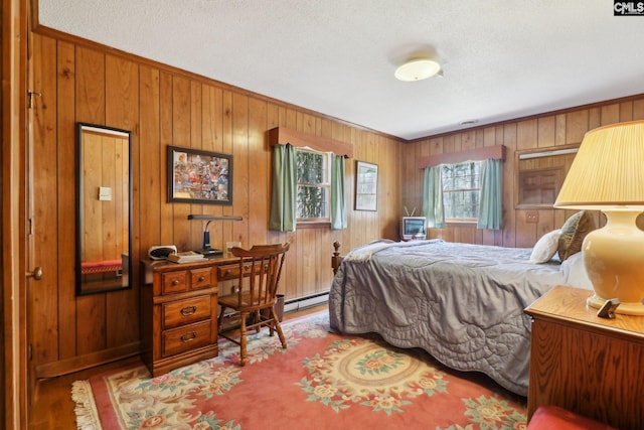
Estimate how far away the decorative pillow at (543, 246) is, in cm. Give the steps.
Endpoints: (560, 229), (530, 262)
True span ~ 32.8 cm
Apparent span = sqrt((560 - 530)**2 + (262 - 229)**2) = 45 px
Focal length ~ 310 px
Distance from the camera = focal length * true span / apparent span = 310 * 32.8 / 45 = 226.0 cm
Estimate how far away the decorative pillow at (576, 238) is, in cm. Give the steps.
Endpoints: (591, 212), (559, 260)
True span ~ 40.0 cm
Apparent span = sqrt((591 - 559)**2 + (260 - 212)**2) = 58 px
Distance from the camera = focal length * true span / apparent span = 310 * 40.0 / 58 = 213.8 cm
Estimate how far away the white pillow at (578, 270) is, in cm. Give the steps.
Endpoints: (579, 251), (590, 290)
True span ~ 23.8 cm
Apparent span = sqrt((590 - 579)**2 + (290 - 251)**2) = 41 px
Distance from the camera = focal length * true span / apparent span = 310 * 23.8 / 41 = 180.0 cm
